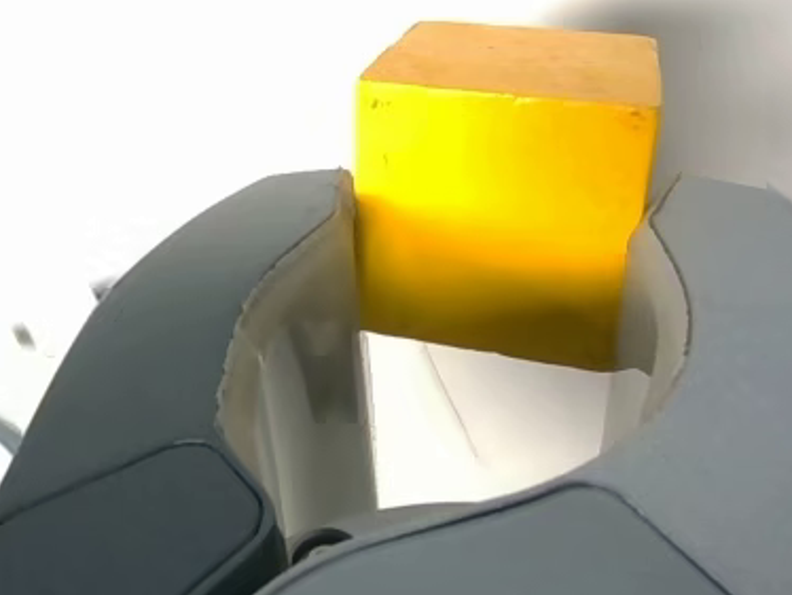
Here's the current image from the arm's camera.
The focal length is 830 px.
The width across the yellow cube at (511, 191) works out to 1.5 in.
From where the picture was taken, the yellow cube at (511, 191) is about 4.2 in away.
